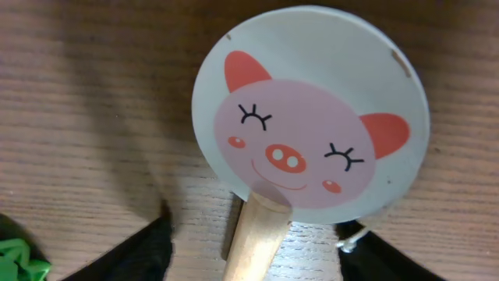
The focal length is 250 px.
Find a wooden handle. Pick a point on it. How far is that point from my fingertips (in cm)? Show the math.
Where the fingertips would meet: pixel (249, 230), depth ≈ 9.5 cm
Wooden handle: pixel (253, 242), depth ≈ 7.1 cm
Ahead = object depth − fingertip depth = 7.1 − 9.5 = -2.4 cm
Right of the fingertips ≈ 0.2 cm
Down from the fingertips ≈ -0.5 cm
Total distance = √(ahead² + right² + down²) = √((-2.4)² + 0.2² + (-0.5)²) = 2.5 cm
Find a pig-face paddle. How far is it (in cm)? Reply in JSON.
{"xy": [312, 117], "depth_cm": 5.0}
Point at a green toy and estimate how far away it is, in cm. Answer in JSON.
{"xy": [17, 261], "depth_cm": 9.7}
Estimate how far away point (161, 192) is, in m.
0.09
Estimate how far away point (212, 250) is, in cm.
10.4
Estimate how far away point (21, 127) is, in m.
0.07
